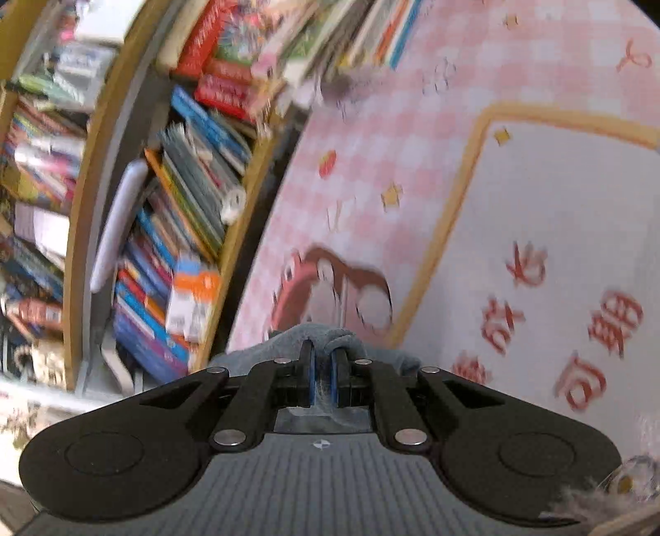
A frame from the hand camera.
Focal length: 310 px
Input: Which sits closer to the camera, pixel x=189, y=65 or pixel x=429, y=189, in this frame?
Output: pixel x=429, y=189
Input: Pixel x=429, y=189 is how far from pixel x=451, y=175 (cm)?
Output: 2
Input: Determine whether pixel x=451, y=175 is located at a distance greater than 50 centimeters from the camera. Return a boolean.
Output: false
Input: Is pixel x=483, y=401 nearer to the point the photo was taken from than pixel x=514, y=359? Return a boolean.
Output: true
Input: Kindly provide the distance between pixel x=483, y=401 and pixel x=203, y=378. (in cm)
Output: 8
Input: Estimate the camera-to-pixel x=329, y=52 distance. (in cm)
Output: 28
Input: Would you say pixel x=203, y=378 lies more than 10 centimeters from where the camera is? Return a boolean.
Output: false
